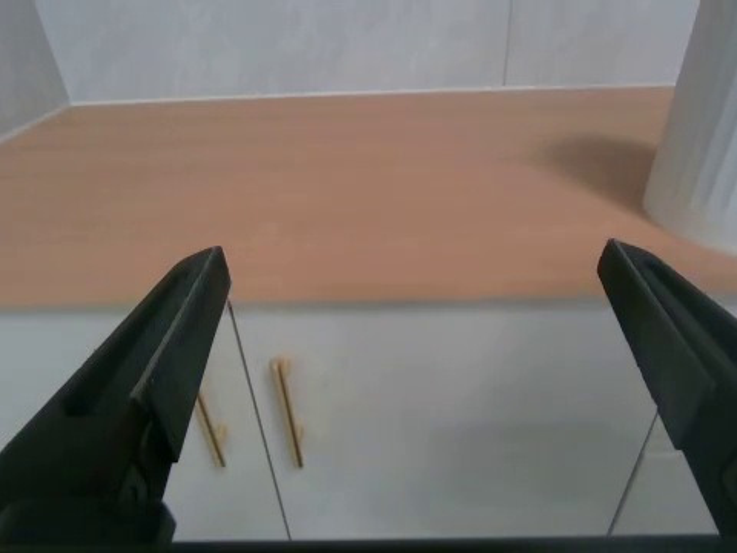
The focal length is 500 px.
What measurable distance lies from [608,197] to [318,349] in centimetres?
32.0

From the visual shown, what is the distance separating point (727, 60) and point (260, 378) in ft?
1.477

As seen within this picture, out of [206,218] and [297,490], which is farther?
[297,490]

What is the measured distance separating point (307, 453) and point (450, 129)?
0.459 metres

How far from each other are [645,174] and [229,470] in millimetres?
567

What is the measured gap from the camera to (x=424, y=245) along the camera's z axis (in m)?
0.428

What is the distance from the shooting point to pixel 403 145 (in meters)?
0.649

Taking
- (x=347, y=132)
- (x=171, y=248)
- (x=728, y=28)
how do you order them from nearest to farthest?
(x=728, y=28), (x=171, y=248), (x=347, y=132)

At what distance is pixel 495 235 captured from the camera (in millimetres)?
435

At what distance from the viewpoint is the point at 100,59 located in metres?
0.858

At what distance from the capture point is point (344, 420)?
0.500 m

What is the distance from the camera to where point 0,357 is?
18.15 inches

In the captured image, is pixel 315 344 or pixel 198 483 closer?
pixel 315 344

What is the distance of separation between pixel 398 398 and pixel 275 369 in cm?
12.2

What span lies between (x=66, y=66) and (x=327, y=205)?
662mm

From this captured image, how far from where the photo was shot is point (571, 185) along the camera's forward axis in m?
0.519

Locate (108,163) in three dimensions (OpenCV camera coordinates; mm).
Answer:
(-326, -141, 634)

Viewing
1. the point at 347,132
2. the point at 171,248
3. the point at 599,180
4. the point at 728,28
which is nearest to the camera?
the point at 728,28

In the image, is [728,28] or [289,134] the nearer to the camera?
[728,28]

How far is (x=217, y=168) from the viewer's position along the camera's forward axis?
604 mm

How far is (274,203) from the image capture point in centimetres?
51.3

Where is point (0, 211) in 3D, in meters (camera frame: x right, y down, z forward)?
(-0.384, -0.068, 0.527)

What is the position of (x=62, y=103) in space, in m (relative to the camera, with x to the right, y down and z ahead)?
(-0.514, -0.290, 0.848)
